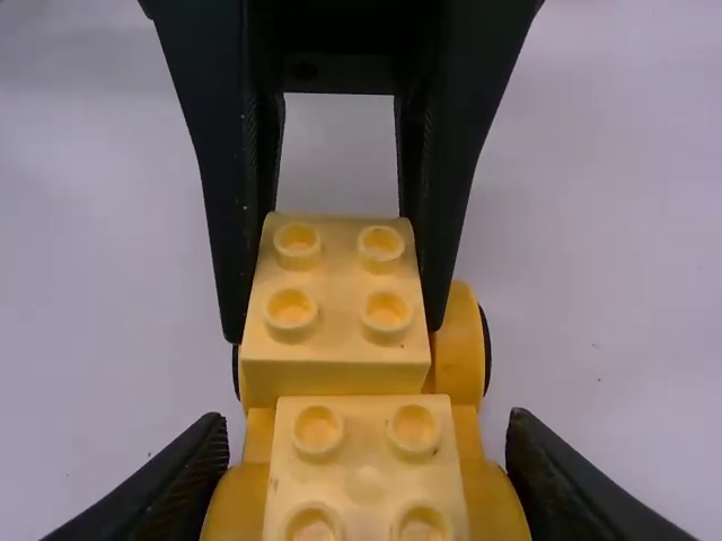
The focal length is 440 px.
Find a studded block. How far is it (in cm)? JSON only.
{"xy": [364, 451], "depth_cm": 7.2}
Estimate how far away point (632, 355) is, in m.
0.129
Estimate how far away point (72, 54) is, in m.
0.259
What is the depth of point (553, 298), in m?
0.143
